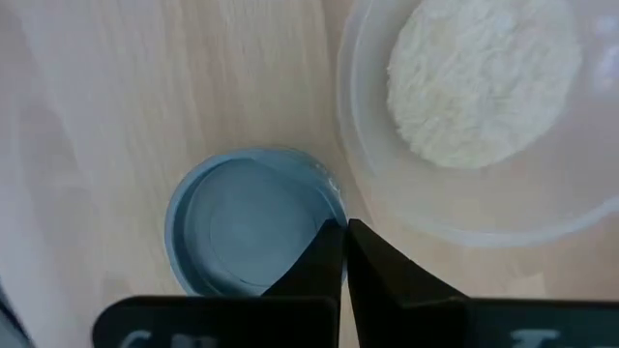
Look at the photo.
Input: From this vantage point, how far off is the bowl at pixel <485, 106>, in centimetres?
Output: Estimated at 16.3 cm.
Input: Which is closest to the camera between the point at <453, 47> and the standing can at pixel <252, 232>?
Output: Closer: the standing can at pixel <252, 232>
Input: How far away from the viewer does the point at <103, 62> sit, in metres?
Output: The depth is 0.132 m.
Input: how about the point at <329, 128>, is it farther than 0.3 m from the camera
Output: No.
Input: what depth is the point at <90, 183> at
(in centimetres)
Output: About 14.9 cm from the camera.
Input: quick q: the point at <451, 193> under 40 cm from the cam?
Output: Yes.
